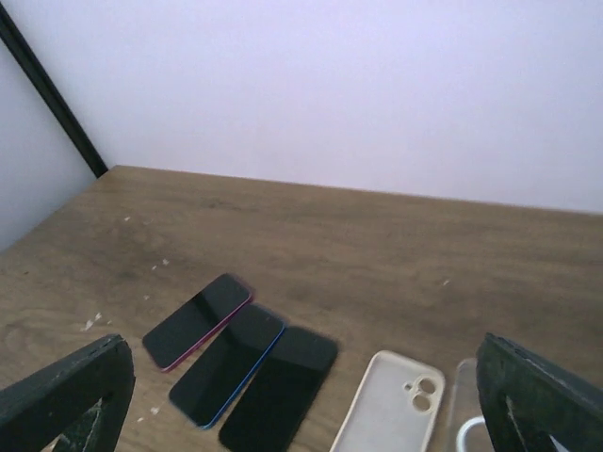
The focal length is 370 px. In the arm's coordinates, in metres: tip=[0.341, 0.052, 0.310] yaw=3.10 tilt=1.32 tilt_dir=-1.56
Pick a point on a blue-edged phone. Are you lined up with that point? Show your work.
Blue-edged phone: at (210, 385)
Spot straight below the gripper: below the image
Offset right in the image ≈ -0.164 m
Offset up in the image ≈ 0.152 m
Image right, in the arm's axes = (cos(yaw), sin(yaw)) = (cos(3.10), sin(3.10)) = (-0.999, 0.042)
Image up, in the arm's axes = (-sin(yaw), cos(yaw)) = (-0.042, -0.999)
Move = offset right × image right + offset up × image up = -0.164 × (-0.999, 0.042) + 0.152 × (-0.042, -0.999) = (0.157, -0.159) m
New position = tip + move = (0.341, 0.052) + (0.157, -0.159) = (0.498, -0.107) m
Distance to move = √(0.157² + (-0.159)²) = 0.223 m
Lined up (within 0.02 m)? 0.223 ≥ 0.02, so no
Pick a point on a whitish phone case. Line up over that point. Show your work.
Whitish phone case: at (394, 407)
Spot straight below the gripper: below the image
Offset right in the image ≈ 0.033 m
Offset up in the image ≈ 0.115 m
Image right, in the arm's axes = (cos(yaw), sin(yaw)) = (cos(3.10), sin(3.10)) = (-0.999, 0.042)
Image up, in the arm's axes = (-sin(yaw), cos(yaw)) = (-0.042, -0.999)
Move = offset right × image right + offset up × image up = 0.033 × (-0.999, 0.042) + 0.115 × (-0.042, -0.999) = (-0.038, -0.113) m
New position = tip + move = (0.341, 0.052) + (-0.038, -0.113) = (0.303, -0.061) m
Distance to move = √((-0.038)² + (-0.113)²) = 0.119 m
Lined up before moving (within 0.02 m)? 0.119 ≥ 0.02, so no
